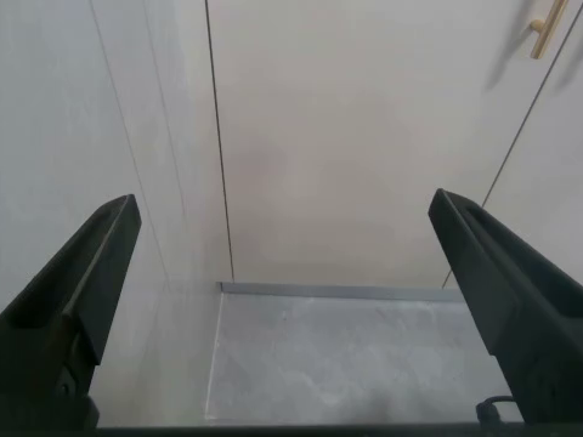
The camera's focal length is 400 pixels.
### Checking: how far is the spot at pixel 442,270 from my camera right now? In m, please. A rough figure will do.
Approx. 0.74 m.

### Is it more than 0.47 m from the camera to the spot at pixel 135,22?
No.

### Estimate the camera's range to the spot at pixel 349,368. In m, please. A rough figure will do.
Approx. 0.75 m.

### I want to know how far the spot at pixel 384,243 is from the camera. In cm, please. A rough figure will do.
Approx. 68 cm.

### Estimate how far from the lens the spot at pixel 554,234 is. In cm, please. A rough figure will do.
Approx. 70 cm.

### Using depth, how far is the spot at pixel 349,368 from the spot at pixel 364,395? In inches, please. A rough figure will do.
Approx. 2 in.

